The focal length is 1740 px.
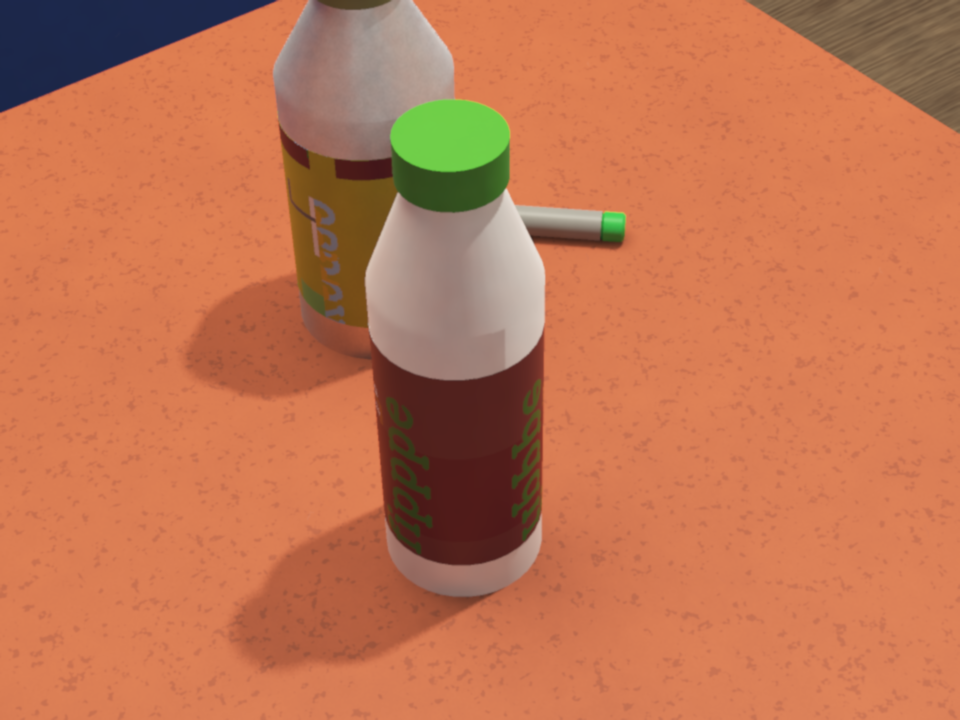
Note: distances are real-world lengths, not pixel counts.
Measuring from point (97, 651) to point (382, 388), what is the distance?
4.78 inches

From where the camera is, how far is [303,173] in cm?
55.4

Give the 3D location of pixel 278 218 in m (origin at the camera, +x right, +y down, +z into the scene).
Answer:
(-0.076, -0.054, 0.656)

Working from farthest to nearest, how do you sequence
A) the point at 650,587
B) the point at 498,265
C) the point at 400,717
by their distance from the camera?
the point at 650,587 → the point at 400,717 → the point at 498,265

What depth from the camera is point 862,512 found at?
0.548 meters

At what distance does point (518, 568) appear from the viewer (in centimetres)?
52.7

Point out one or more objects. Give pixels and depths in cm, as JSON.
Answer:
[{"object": "bottle", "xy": [457, 356], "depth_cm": 45.5}]

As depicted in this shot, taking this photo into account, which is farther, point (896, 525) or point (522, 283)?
point (896, 525)

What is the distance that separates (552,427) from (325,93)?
134 mm

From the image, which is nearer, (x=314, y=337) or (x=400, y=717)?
(x=400, y=717)

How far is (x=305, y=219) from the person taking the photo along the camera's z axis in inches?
22.37

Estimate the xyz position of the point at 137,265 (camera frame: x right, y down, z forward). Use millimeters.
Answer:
(-126, -35, 638)

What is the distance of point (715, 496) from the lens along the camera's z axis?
1.816 feet

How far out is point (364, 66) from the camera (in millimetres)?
526

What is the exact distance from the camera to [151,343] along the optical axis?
608mm

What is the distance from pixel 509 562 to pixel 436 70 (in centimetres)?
15.4

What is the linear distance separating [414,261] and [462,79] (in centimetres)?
28.9

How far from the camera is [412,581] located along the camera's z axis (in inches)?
20.88
